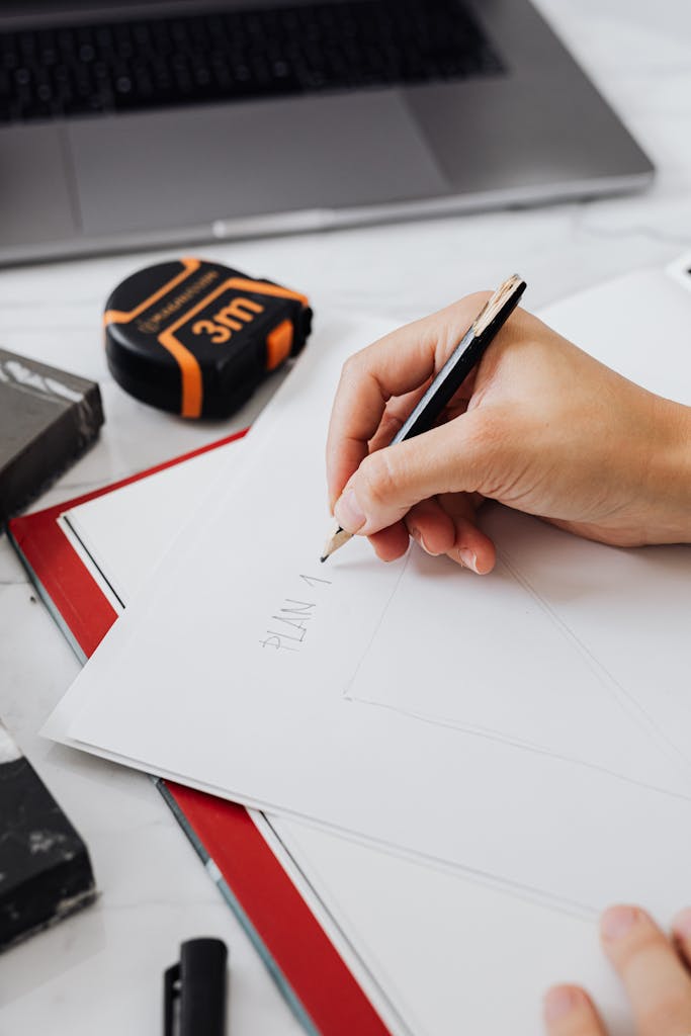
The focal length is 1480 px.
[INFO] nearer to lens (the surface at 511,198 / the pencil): The pencil
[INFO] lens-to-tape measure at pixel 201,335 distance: 52.9 centimetres
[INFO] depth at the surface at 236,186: 62.5 centimetres
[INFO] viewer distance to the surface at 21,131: 64.0 centimetres
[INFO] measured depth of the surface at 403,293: 60.6 centimetres
